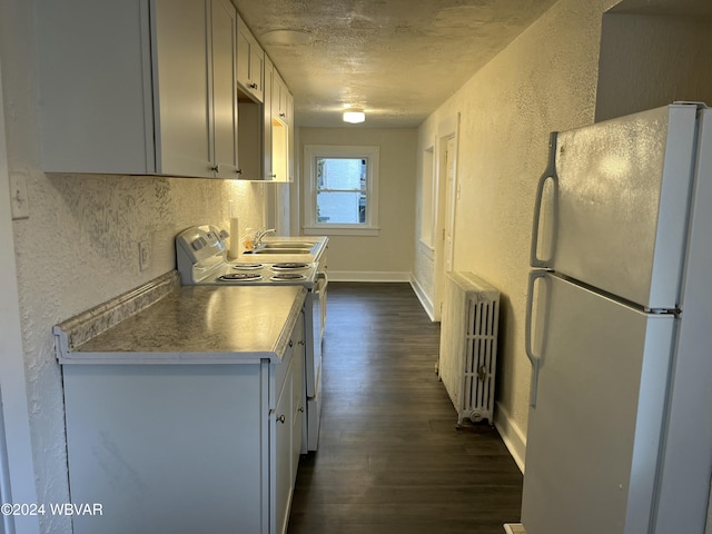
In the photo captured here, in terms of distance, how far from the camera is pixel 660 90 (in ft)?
6.44

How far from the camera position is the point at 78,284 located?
1.57 m

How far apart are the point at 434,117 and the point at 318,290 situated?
3463mm

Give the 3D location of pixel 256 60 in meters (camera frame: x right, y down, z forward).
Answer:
(-0.57, -1.18, 2.88)

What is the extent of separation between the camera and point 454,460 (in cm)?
268

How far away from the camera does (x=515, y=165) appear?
283 cm

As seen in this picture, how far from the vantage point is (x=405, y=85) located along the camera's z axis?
4195mm

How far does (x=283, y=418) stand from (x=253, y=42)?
2.05 metres

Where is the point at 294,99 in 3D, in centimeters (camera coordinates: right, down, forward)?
(-62, -168, 505)

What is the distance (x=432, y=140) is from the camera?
5.87m

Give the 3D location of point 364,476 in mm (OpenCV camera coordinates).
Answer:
(41, 1042, 2504)

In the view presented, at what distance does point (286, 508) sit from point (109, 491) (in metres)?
0.73

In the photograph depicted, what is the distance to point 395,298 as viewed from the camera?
6.56 meters

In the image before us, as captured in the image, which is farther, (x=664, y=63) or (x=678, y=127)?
(x=664, y=63)

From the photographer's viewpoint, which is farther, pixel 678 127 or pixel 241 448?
pixel 241 448

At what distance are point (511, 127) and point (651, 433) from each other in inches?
83.5

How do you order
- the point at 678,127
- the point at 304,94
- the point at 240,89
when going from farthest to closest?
the point at 304,94, the point at 240,89, the point at 678,127

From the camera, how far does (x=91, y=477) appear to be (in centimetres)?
151

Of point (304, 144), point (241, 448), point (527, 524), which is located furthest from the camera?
point (304, 144)

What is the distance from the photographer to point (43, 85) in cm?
136

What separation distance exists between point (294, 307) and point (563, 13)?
68.4 inches

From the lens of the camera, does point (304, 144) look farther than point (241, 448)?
Yes

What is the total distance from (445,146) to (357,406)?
10.2ft
